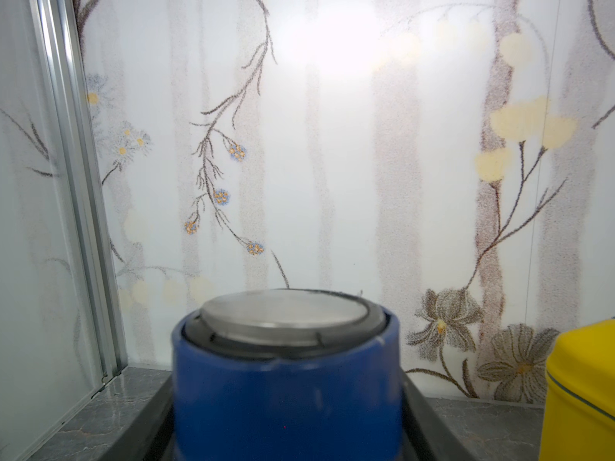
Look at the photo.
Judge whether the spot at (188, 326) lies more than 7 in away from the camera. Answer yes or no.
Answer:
No
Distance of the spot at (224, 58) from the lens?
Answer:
31.3 cm
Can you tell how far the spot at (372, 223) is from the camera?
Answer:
33.4 cm
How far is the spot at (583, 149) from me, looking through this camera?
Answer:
30.4 cm
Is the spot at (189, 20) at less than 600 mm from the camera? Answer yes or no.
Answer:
Yes
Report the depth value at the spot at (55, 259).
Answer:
32.6 cm
